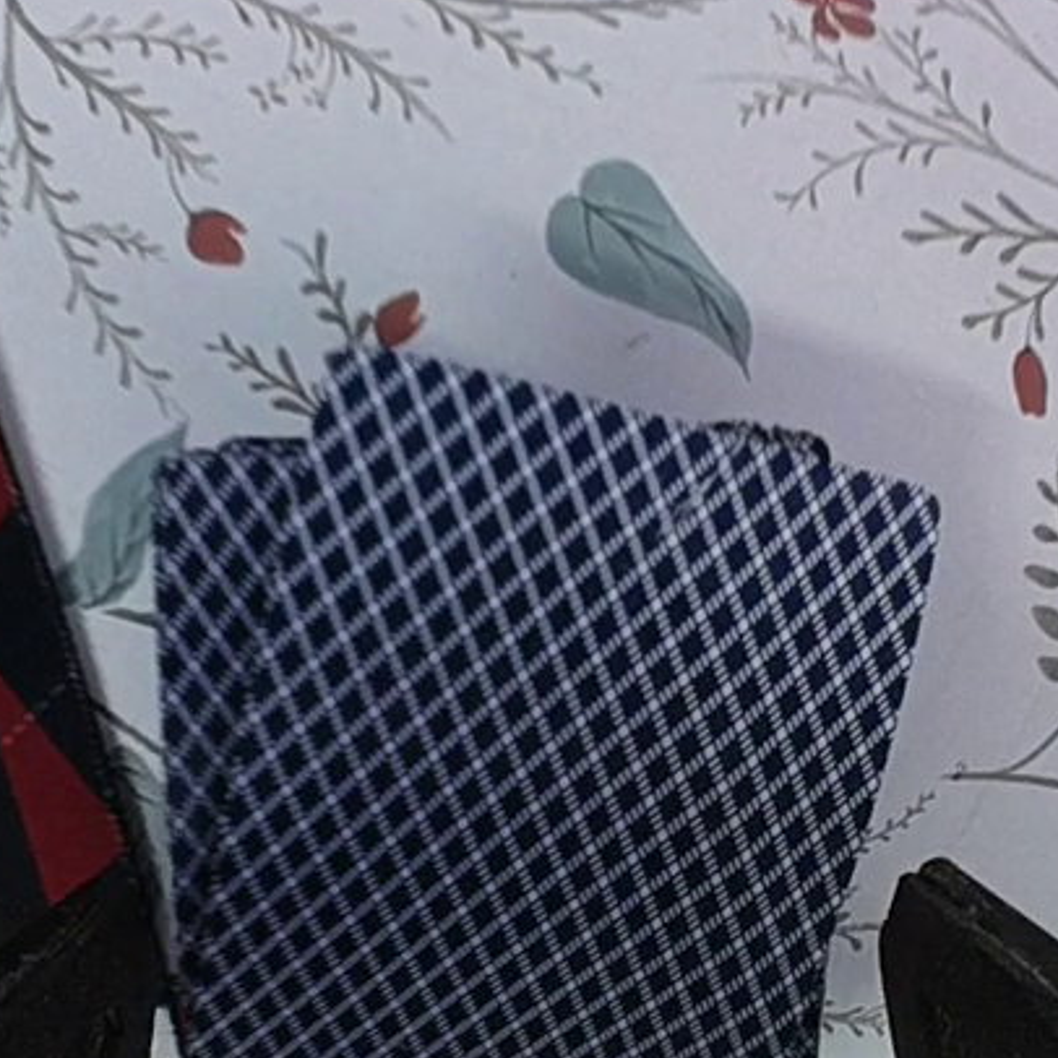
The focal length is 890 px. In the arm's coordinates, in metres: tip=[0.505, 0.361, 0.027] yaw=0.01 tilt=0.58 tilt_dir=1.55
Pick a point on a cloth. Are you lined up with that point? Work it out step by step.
Cloth: at (535, 665)
Spot straight below the gripper: (518, 932)
Gap right in the picture: about 0.002 m
Gap up in the picture: about 0.033 m
Picture right, in the arm's axes = (cos(yaw), sin(yaw)) = (cos(0.01), sin(0.01)) = (1.000, 0.010)
Picture up, in the arm's axes = (-sin(yaw), cos(yaw)) = (-0.010, 1.000)
Move = gap right * picture right + gap up * picture up = 0.002 * (1.000, 0.010) + 0.033 * (-0.010, 1.000) = (0.002, 0.033) m
New position = tip + move = (0.505, 0.361) + (0.002, 0.033) = (0.507, 0.394) m
Distance to move = sqrt(0.002^2 + 0.033^2) = 0.033 m
Lined up (within 0.02 m)? 0.033 >= 0.02, so no
